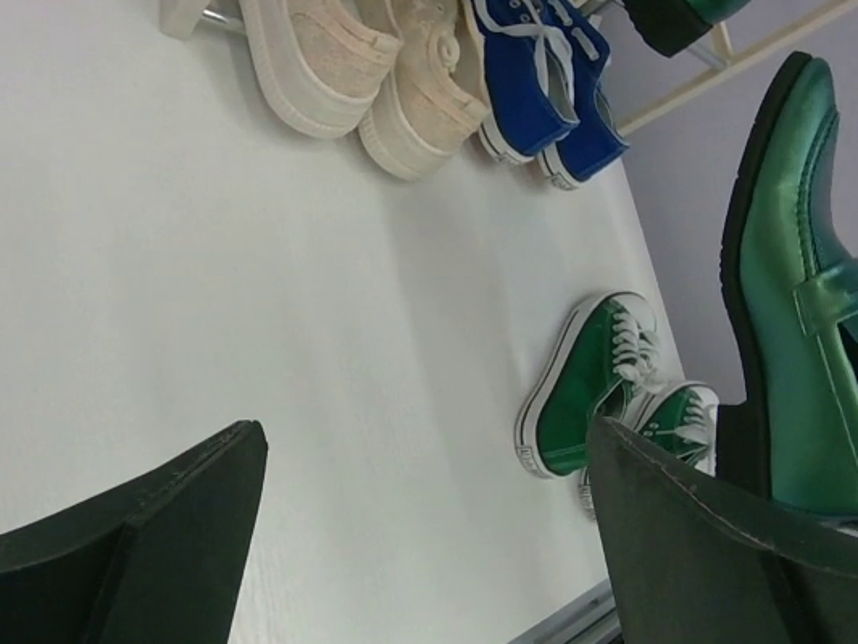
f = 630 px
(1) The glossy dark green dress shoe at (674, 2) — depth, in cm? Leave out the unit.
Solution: 43
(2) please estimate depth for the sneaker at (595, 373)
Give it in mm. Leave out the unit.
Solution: 571
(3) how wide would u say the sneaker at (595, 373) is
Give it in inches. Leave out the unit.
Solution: 3
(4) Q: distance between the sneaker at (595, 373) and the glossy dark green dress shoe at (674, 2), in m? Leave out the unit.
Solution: 0.30
